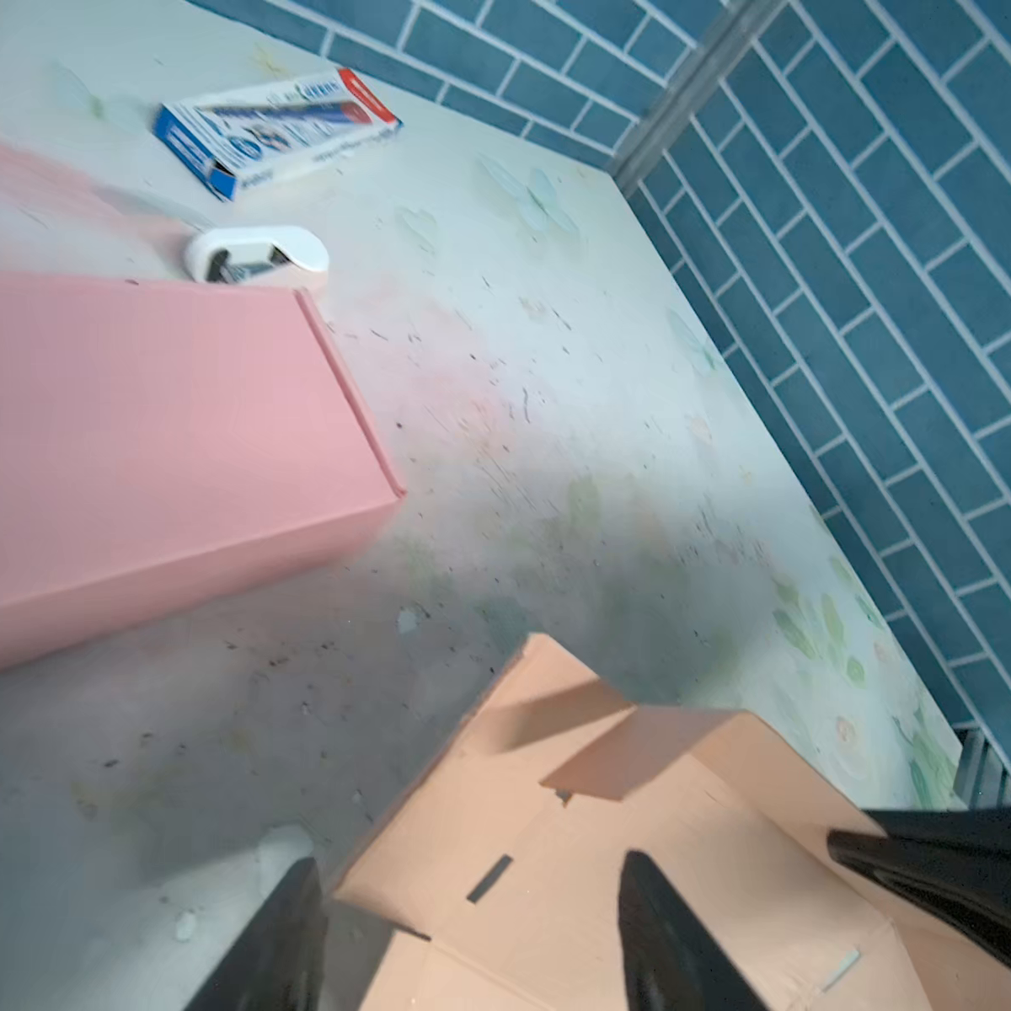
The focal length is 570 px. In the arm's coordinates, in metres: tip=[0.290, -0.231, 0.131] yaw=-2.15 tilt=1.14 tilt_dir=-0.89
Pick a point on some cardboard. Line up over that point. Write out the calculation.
Cardboard: at (569, 777)
Spot straight below the gripper: (244, 915)
Error right in the image ≈ 0.061 m
Error up in the image ≈ 0.029 m
Image right, in the arm's axes = (cos(yaw), sin(yaw)) = (cos(-2.15), sin(-2.15)) = (-0.547, -0.837)
Image up, in the arm's axes = (-sin(yaw), cos(yaw)) = (0.837, -0.547)
Move = error right × image right + error up × image up = 0.061 × (-0.547, -0.837) + 0.029 × (0.837, -0.547) = (-0.009, -0.067) m
New position = tip + move = (0.290, -0.231) + (-0.009, -0.067) = (0.281, -0.298) m
Length of the move = √((-0.009)² + (-0.067)²) = 0.068 m
Lined up before the move (within 0.02 m)? 0.068 ≥ 0.02, so no
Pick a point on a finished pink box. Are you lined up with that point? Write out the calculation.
Finished pink box: at (115, 451)
Spot straight below the gripper: (244, 915)
Error right in the image ≈ -0.075 m
Error up in the image ≈ 0.111 m
Image right, in the arm's axes = (cos(yaw), sin(yaw)) = (cos(-2.15), sin(-2.15)) = (-0.547, -0.837)
Image up, in the arm's axes = (-sin(yaw), cos(yaw)) = (0.837, -0.547)
Move = error right × image right + error up × image up = -0.075 × (-0.547, -0.837) + 0.111 × (0.837, -0.547) = (0.134, 0.002) m
New position = tip + move = (0.290, -0.231) + (0.134, 0.002) = (0.424, -0.229) m
Length of the move = √(0.134² + 0.002²) = 0.134 m
Lined up (within 0.02 m)? 0.134 ≥ 0.02, so no
